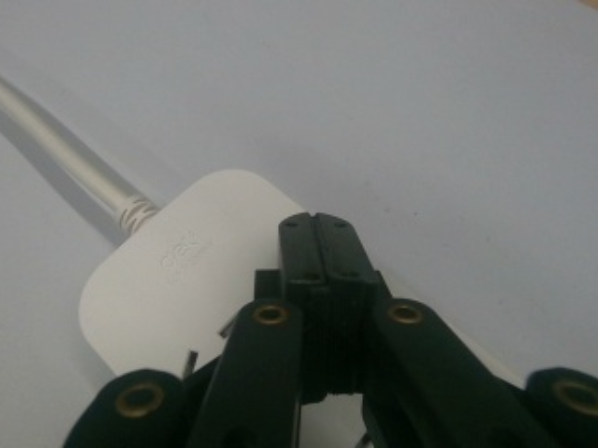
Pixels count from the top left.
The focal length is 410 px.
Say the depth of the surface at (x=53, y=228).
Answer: 14.6 centimetres
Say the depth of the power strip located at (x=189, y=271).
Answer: 11.0 centimetres
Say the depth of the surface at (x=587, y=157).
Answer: 17.8 centimetres
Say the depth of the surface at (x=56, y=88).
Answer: 17.5 centimetres
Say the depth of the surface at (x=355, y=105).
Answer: 18.2 centimetres
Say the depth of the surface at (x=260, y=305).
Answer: 7.4 centimetres
